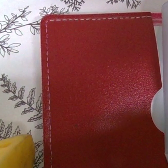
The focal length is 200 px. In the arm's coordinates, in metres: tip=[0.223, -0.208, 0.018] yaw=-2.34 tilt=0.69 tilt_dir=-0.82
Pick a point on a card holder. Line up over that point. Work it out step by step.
Card holder: pixel (98, 100)
Spot straight below the gripper: (108, 142)
Gap right in the picture ≈ -0.005 m
Gap up in the picture ≈ 0.019 m
Picture right, in the arm's axes = (cos(yaw), sin(yaw)) = (cos(-2.34), sin(-2.34)) = (-0.696, -0.718)
Picture up, in the arm's axes = (-sin(yaw), cos(yaw)) = (0.718, -0.696)
Move = gap right · picture right + gap up · picture up = -0.005 · (-0.696, -0.718) + 0.019 · (0.718, -0.696) = (0.017, -0.010) m
Target = tip + move = (0.223, -0.208) + (0.017, -0.010) = (0.240, -0.218) m
Length of the move = √(0.017² + (-0.010)²) = 0.01972 m
Lined up before moving (within 0.02 m)? 0.01972 < 0.02, so yes
